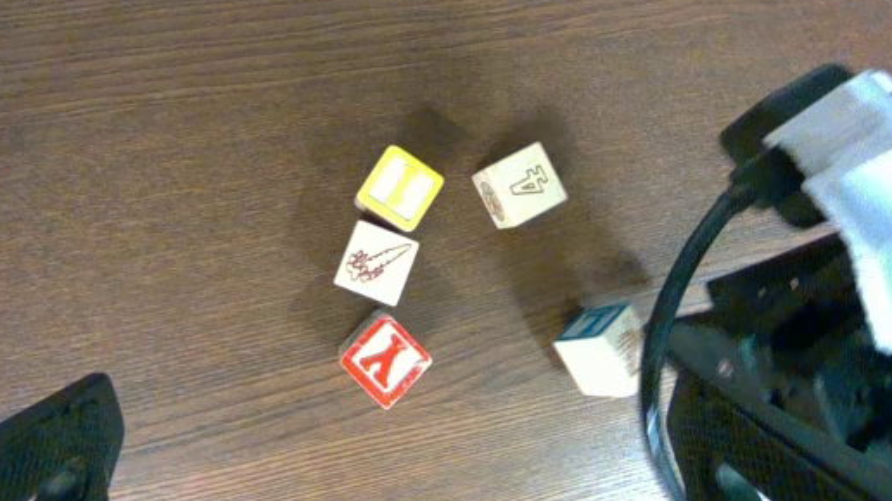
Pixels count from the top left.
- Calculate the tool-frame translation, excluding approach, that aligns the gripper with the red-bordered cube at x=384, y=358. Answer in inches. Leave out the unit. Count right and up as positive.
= (-0.2, -3.8)
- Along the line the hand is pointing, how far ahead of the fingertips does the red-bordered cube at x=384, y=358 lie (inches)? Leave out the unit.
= 4.7
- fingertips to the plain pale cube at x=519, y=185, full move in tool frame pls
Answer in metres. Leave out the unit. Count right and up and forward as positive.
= (0.056, -0.035, 0.167)
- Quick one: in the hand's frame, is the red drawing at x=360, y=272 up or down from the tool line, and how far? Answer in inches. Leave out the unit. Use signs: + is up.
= -2.5
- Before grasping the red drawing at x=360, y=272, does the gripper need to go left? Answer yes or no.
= Yes
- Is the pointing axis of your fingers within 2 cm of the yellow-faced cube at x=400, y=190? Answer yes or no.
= No
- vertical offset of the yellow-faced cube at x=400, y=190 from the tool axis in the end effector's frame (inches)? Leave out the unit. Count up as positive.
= -1.3
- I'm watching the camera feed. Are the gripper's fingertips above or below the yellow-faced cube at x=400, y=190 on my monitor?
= Below
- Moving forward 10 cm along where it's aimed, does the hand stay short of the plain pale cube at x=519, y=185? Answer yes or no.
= Yes
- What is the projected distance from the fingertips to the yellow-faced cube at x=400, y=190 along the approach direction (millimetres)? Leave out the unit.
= 159
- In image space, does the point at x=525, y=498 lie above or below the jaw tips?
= Below
